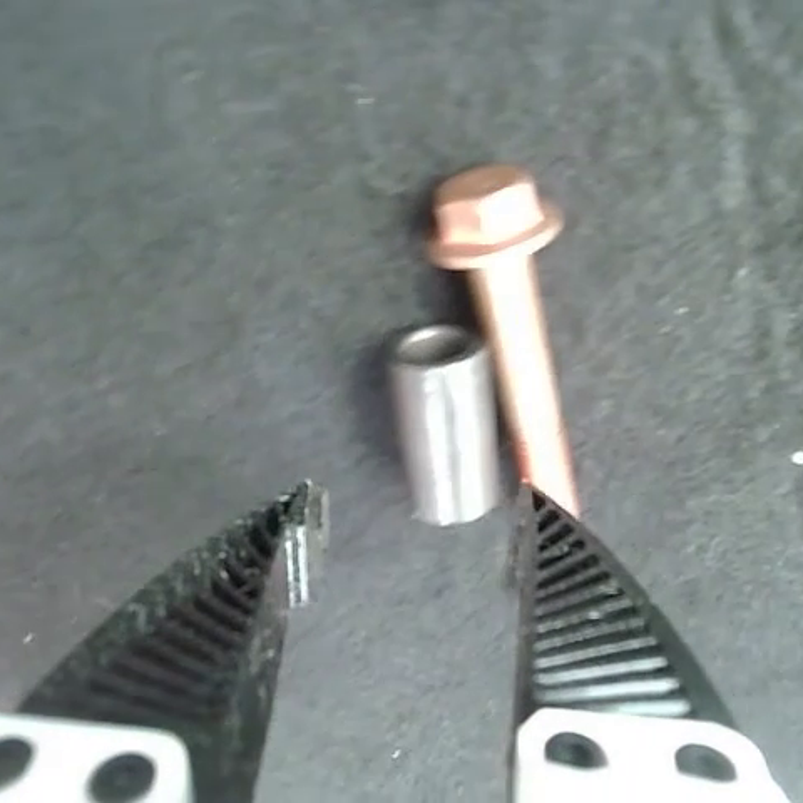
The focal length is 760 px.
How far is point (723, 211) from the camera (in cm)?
13.9
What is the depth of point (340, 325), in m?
0.156
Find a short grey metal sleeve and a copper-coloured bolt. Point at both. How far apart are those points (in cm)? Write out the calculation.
Short grey metal sleeve: at (445, 429), depth ~ 15.4 cm
Copper-coloured bolt: at (502, 278), depth ~ 14.1 cm
Gap across the image ~ 3.0 cm
Depth gap = 15.4 - 14.1 = 1.3 cm
Total distance = sqrt(gap across the image**2 + depth gap**2) = sqrt(3.0**2 + 1.3**2) = 3.3 cm
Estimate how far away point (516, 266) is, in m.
0.141
